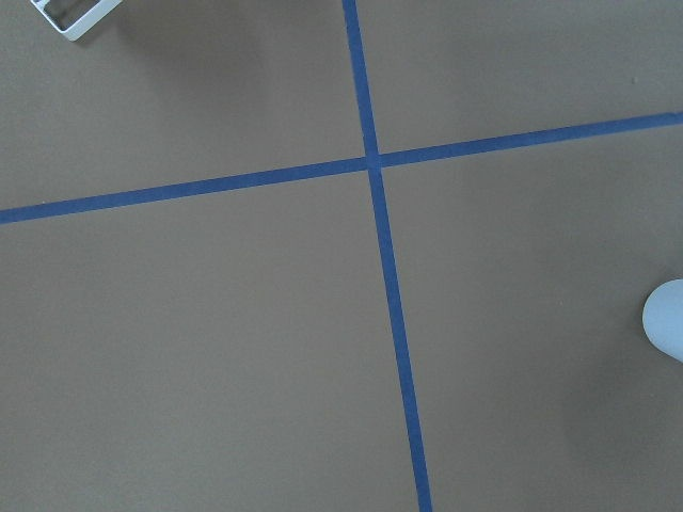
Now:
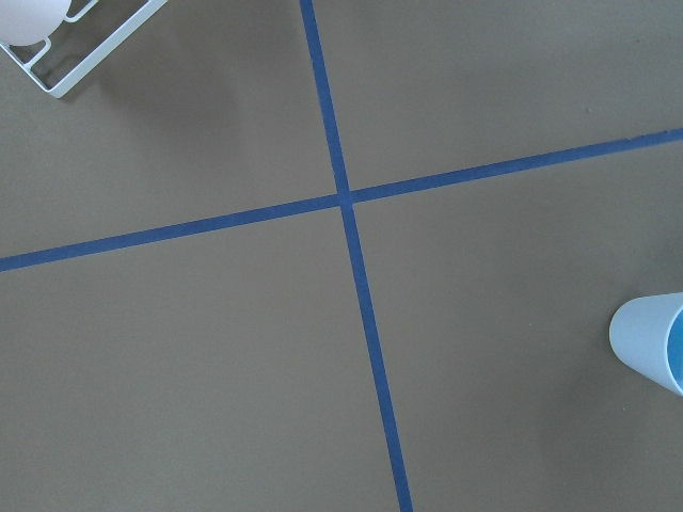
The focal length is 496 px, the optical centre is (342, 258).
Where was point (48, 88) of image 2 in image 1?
[62, 28]
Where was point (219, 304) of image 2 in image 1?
[236, 268]
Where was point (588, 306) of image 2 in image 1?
[622, 287]
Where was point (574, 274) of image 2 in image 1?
[609, 253]
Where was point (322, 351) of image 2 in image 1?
[342, 321]
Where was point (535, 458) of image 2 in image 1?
[557, 441]
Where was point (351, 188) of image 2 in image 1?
[380, 151]
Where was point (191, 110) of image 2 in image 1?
[214, 60]
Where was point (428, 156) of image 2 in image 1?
[463, 120]
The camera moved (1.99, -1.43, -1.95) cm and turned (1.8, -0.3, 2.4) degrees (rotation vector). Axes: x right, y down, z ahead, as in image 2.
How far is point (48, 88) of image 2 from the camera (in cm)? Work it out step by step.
Match in image 1: (62, 28)
Lens distortion: small
Corrected for the turn = (62, 28) rotated by (-1.8, 0.3, -2.4) degrees = (60, 59)
Parallax in y = 59 - 88 = -29 px
Pixels from centre = 59 - 258 = -199 px
Depth = (focal length × move down - pixels from centre × move ahead) / parallax = (496 × (-1.43) - (-199) × (-1.95)) / (-29) = (-709.28 - 388.05) / (-29) = -1097.33 / (-29) = 37.8 cm
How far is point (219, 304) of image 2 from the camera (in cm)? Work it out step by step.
Match in image 1: (236, 268)
Lens distortion: small
Corrected for the turn = (236, 268) rotated by (-1.8, 0.3, -2.4) degrees = (239, 288)
Parallax in x = 239 - 219 = 20 px
Pixels from centre = 239 - 342 = -103 px
Depth = (focal length × move right - pixels from centre × move ahead) / parallax = (496 × 1.99 - (-103) × (-1.95)) / 20 = (987.04 - 200.85) / 20 = 786.19 / 20 = 39.3 cm
